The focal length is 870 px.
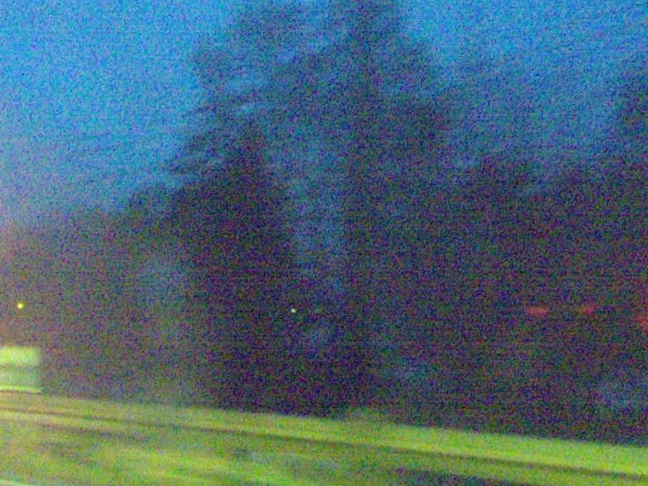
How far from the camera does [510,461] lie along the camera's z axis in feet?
94.5

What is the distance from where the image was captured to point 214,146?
56893mm

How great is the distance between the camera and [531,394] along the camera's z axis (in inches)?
1183

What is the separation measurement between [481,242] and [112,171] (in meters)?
28.1

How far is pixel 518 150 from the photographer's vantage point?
29.1 meters

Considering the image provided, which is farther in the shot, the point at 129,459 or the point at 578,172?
the point at 129,459

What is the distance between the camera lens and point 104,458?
132ft

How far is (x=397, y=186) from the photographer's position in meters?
40.6

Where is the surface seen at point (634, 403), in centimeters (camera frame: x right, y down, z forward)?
(1245, 636, 3670)

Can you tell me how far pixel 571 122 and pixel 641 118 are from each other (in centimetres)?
484

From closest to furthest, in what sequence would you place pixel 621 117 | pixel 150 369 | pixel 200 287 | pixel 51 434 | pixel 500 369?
1. pixel 51 434
2. pixel 500 369
3. pixel 621 117
4. pixel 200 287
5. pixel 150 369

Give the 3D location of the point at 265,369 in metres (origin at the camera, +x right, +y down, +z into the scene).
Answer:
(-3.56, 7.55, 53.05)

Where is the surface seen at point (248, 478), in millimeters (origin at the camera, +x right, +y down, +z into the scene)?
(-4244, 12888, 48326)

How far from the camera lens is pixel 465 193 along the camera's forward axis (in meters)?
30.6

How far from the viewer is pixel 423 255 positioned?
32288mm

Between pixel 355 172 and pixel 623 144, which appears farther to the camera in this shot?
pixel 355 172

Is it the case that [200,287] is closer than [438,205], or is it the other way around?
[438,205]

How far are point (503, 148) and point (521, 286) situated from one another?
16.3ft

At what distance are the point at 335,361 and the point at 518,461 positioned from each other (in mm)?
18656

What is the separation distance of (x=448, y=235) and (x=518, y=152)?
3704 millimetres

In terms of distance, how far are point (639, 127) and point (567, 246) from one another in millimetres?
9775

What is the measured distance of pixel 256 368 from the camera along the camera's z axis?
209 ft

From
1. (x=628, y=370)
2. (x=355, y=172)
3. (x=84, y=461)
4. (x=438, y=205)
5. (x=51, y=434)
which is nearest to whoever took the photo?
(x=51, y=434)
